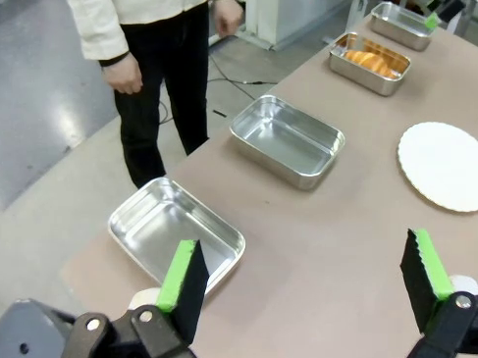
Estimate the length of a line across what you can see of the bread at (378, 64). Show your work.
Actual size ≈ 12.8 cm
Endpoints: (348, 50), (395, 72)
Size in pixels = sqrt((395 - 348)^2 + (72 - 50)^2) = 52 px
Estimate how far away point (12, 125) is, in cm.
179.9
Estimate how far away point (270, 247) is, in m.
0.530
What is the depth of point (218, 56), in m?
2.349
